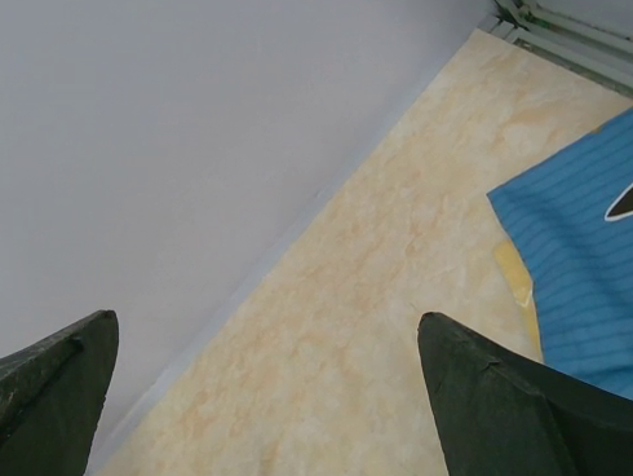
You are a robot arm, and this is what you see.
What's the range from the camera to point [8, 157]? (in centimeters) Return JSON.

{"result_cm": 56.8}

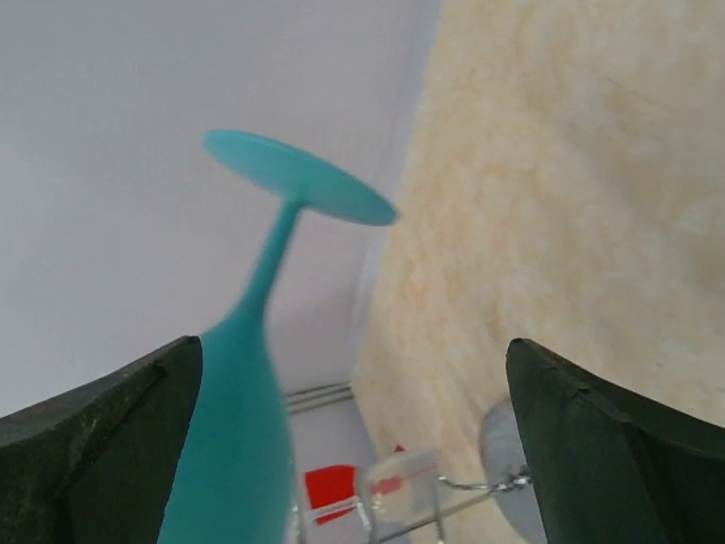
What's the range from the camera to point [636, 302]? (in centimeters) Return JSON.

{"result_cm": 36.1}

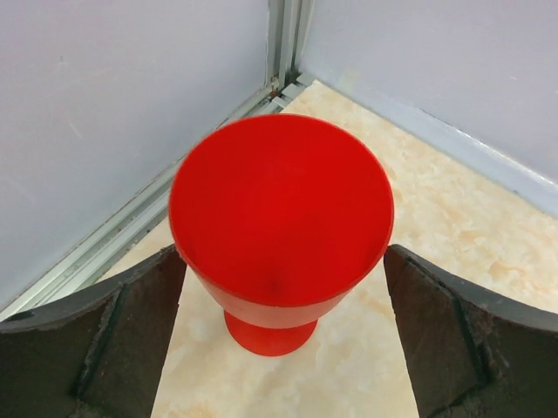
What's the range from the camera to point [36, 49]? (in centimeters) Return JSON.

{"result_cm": 20.5}

